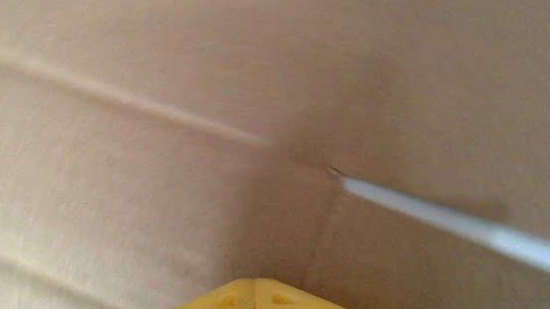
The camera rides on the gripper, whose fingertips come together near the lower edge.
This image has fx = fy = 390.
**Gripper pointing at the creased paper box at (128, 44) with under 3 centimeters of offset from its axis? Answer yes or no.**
No.

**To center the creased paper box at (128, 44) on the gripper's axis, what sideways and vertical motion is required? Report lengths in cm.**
Left: 3.3 centimeters, up: 5.3 centimeters.

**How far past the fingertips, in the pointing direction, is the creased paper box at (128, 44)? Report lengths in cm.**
Approx. 3.6 centimeters.

